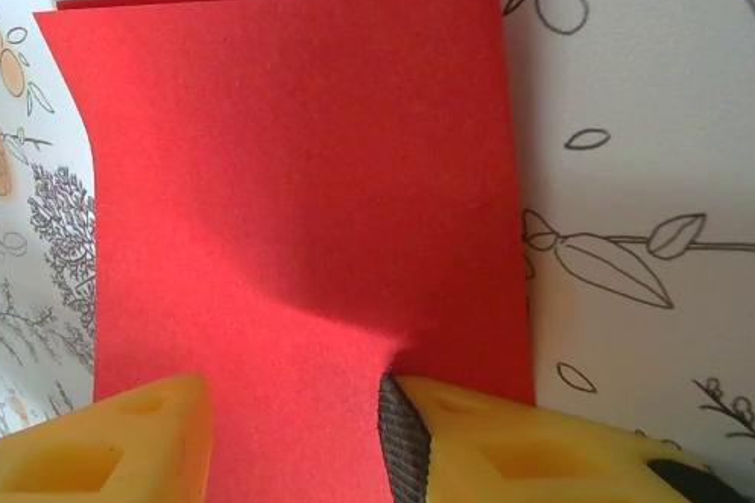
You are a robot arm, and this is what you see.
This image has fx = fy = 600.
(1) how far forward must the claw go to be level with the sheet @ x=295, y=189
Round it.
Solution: approximately 1 centimetre
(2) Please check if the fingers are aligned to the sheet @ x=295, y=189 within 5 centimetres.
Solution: yep
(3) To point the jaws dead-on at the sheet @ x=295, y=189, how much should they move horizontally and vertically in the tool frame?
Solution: 0.2 centimetres left and 3.2 centimetres up
